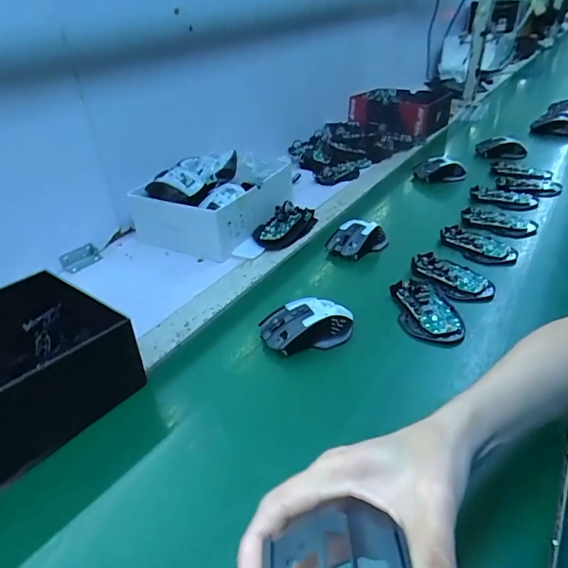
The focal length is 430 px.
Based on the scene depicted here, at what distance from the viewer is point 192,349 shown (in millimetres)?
532

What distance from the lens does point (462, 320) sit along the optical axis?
52.8 centimetres

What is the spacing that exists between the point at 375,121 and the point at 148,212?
746 mm

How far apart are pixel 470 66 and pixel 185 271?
4.163ft

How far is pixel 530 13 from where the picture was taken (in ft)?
6.611

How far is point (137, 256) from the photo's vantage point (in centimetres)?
72.1

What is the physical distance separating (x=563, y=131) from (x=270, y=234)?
2.907 ft

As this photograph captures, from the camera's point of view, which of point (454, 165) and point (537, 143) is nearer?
point (454, 165)

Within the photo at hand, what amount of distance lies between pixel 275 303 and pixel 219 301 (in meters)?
0.086

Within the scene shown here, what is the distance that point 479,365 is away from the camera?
0.475 m

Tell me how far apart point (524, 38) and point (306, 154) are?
168.4cm

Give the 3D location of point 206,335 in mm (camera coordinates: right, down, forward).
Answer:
(-99, 66, 550)

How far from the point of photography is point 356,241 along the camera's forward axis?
2.176ft

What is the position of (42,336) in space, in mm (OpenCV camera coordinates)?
(-279, 60, 496)

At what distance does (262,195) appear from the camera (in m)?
0.741

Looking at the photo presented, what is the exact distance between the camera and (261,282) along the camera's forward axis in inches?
24.93

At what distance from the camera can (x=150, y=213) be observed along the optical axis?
2.329ft

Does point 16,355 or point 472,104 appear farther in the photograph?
point 472,104

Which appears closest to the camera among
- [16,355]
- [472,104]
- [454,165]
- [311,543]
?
[311,543]

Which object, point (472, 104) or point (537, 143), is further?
point (472, 104)

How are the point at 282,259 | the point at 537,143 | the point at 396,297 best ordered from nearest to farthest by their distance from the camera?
the point at 396,297 < the point at 282,259 < the point at 537,143

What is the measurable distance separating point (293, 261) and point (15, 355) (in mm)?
383

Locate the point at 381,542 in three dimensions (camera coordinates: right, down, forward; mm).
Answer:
(41, 108, 179)
